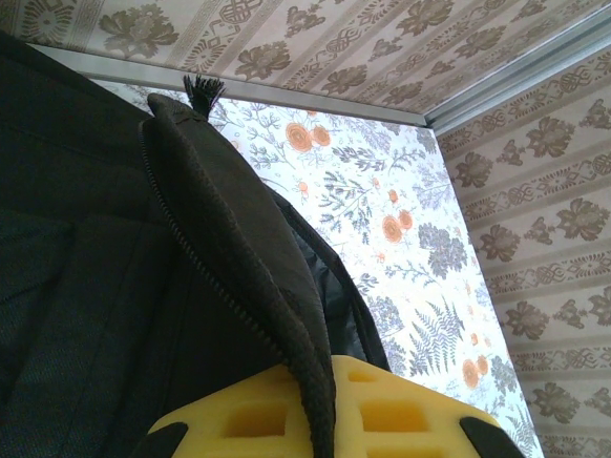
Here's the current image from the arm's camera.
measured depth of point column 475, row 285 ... 66.2 centimetres
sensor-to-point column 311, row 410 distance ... 6.4 centimetres
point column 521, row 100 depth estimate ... 67.2 centimetres
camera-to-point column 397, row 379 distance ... 7.7 centimetres
